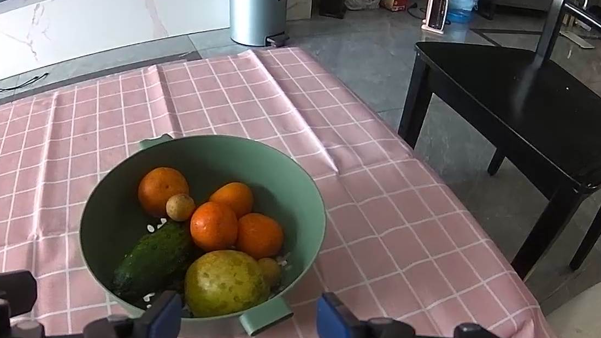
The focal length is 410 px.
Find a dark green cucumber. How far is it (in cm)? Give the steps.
Location: (154, 258)
Edges: (136, 244), (175, 282)
Size in pixels = sqrt((175 - 136)^2 + (282 - 244)^2) = 54 px
Real size: about 4.3 cm
Depth = focal length * real size / size in pixels = 410 * 4.3 / 54 = 32.6 cm
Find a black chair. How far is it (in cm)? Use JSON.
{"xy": [529, 92], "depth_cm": 60.2}
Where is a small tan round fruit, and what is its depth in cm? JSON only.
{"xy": [179, 207], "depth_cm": 34.8}
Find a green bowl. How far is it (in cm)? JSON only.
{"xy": [310, 196], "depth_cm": 34.9}
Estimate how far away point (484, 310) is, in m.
0.336
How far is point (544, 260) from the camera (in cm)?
87.3
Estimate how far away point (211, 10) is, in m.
1.732
